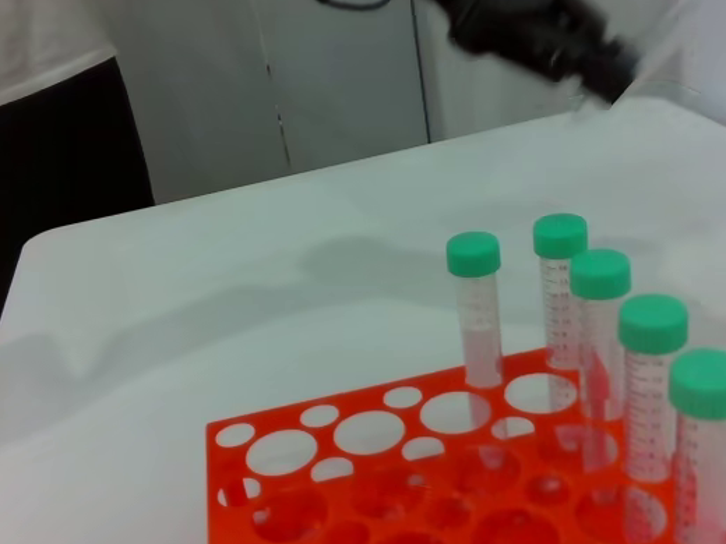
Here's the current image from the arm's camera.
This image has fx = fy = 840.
What's the camera depth reading for point [644, 473]? Depth: 31.2 centimetres.
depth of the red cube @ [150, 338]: I don't see a red cube.
Could you estimate how far the rack @ [358, 508] is from the camera? Looks like 33.7 centimetres.
Say how far point [462, 187] is from point [205, 138]. approx 168.0 centimetres
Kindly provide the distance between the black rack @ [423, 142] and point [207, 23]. I don't see the black rack anywhere in the frame.
